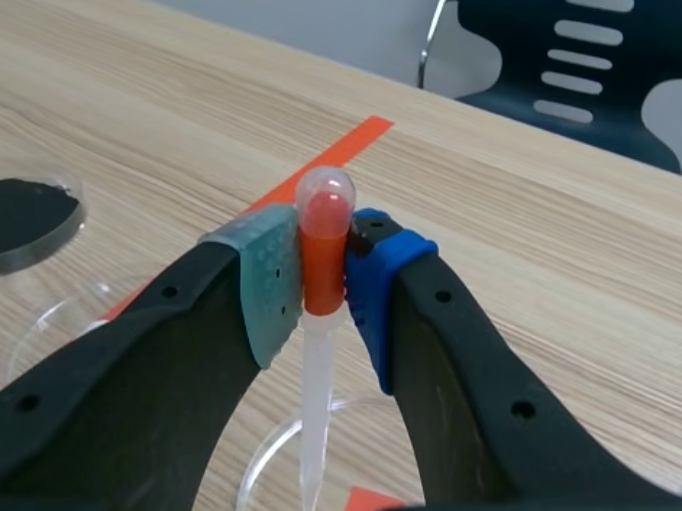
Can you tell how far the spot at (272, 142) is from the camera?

38.9cm, roughly.

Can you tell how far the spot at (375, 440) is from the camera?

23.1cm, roughly.

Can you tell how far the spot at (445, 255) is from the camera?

31.3cm, roughly.

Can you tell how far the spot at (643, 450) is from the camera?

23.0cm, roughly.

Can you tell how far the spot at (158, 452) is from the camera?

8.0cm, roughly.

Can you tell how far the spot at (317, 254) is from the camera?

11.1cm, roughly.

